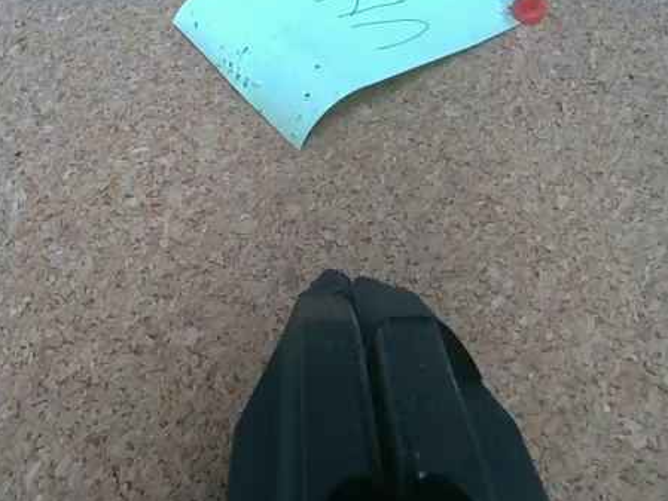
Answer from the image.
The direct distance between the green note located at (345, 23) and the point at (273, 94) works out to 2.8 centimeters.
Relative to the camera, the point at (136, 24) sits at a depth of 14.4 centimeters.
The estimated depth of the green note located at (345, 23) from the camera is 14.3 centimeters.
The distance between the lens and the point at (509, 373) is 10.2 centimeters.
